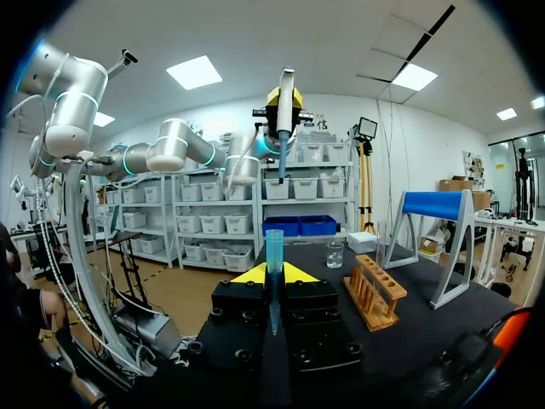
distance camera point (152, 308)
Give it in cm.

115.3 cm

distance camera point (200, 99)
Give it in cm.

245.4 cm

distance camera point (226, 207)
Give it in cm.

254.2 cm

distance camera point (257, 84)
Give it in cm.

225.1 cm

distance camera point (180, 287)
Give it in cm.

167.6 cm

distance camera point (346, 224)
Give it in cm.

238.9 cm

